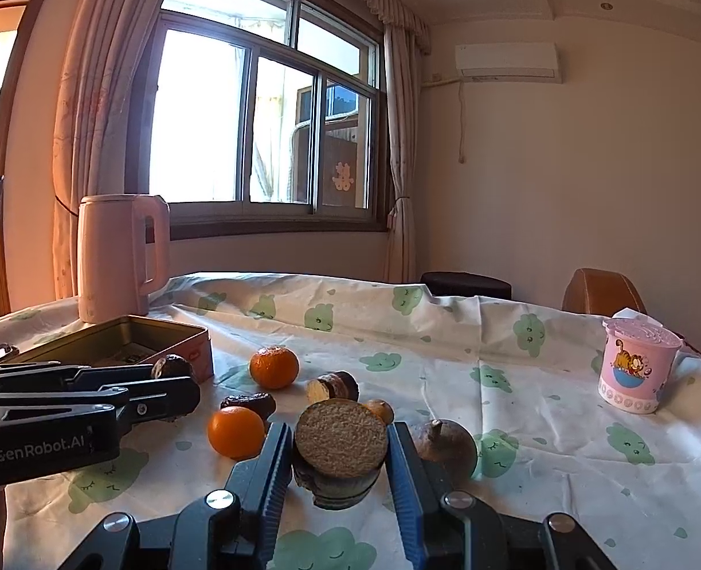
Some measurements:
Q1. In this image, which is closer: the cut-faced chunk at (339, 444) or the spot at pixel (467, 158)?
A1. The cut-faced chunk at (339, 444).

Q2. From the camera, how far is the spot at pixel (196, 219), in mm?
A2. 1402mm.

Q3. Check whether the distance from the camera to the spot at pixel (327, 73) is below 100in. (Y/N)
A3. Y.

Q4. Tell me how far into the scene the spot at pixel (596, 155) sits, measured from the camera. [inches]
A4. 73.4in.

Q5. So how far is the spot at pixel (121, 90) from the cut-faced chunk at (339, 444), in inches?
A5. 52.7in.

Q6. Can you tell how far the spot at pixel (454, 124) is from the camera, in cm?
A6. 244.7cm.

